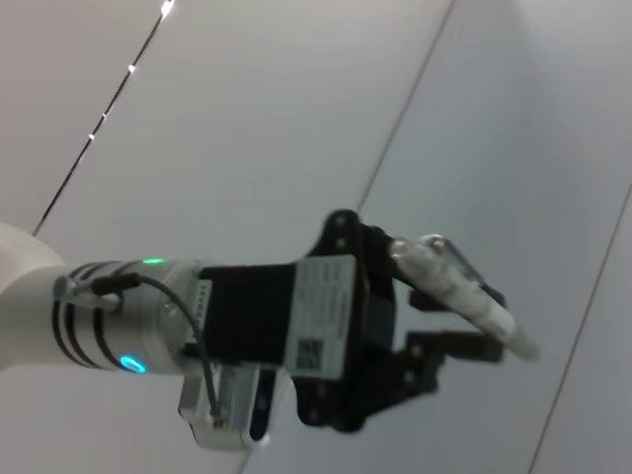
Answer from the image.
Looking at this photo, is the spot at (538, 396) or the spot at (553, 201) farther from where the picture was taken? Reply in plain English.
Of the spot at (538, 396) and the spot at (553, 201), the one farther from the camera is the spot at (553, 201).
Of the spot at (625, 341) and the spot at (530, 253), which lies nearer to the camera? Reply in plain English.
Between the spot at (625, 341) and the spot at (530, 253), the one more in the foreground is the spot at (625, 341).
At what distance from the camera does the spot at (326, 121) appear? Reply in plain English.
The estimated depth of the spot at (326, 121) from the camera is 102.5 centimeters.
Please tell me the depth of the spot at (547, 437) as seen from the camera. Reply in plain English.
The estimated depth of the spot at (547, 437) from the camera is 63.2 centimeters.
